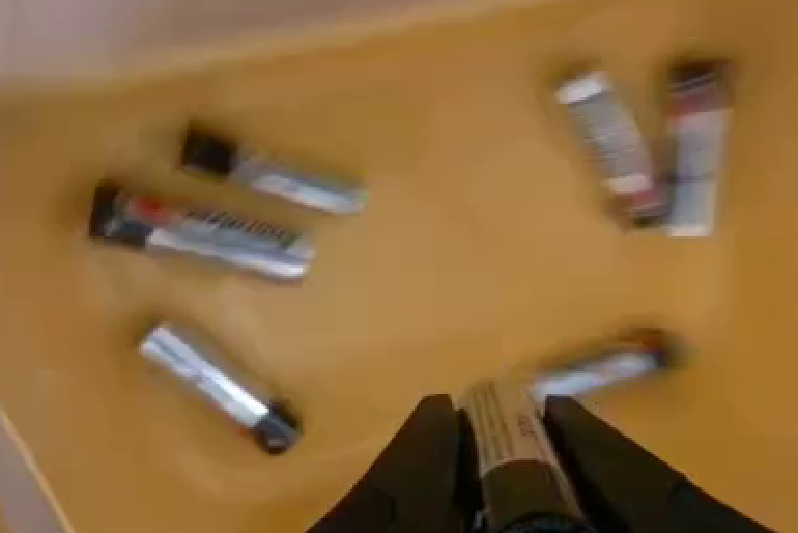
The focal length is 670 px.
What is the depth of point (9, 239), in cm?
15.8
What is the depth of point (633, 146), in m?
0.195
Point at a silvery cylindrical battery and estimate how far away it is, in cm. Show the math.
Position in the image: (183, 355)
Endpoints: (152, 331), (295, 441)
Size in pixels = √((295 - 152)² + (441 - 331)²) = 180 px
Physical size ≈ 5.0 cm
Depth = focal length × physical size / size in pixels = 670 × 5.0 / 180 = 18.6 cm
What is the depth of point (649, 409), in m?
0.218
